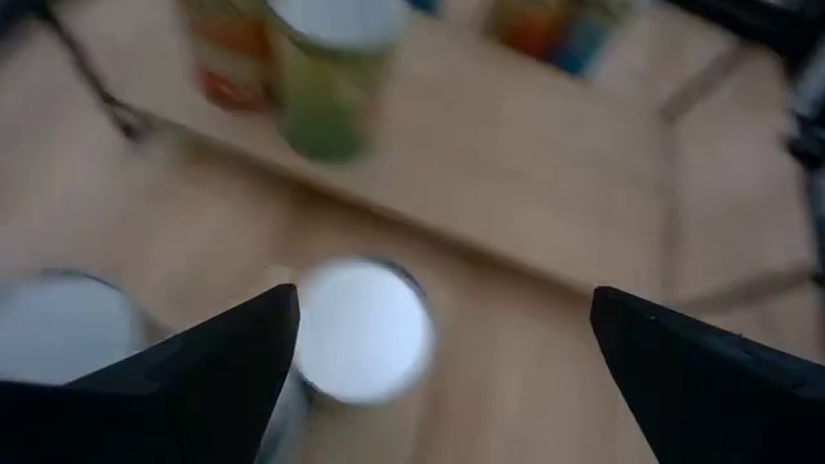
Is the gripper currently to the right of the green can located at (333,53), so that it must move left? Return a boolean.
true
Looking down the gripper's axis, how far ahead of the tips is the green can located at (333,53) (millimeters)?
116 mm
